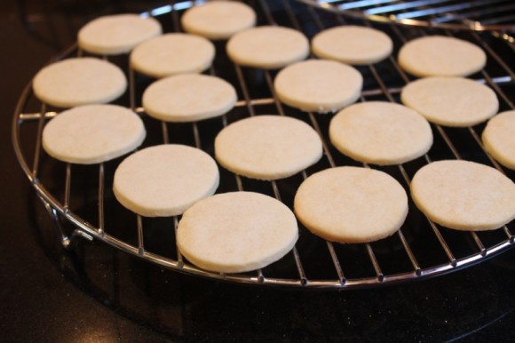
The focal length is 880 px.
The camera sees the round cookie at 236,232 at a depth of 45.2 centimetres.
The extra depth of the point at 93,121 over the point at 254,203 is 7.4 centimetres.
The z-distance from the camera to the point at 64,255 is 49.3 centimetres.
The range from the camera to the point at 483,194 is 47.5 centimetres.
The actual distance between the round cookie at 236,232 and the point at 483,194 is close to 13.6 centimetres.
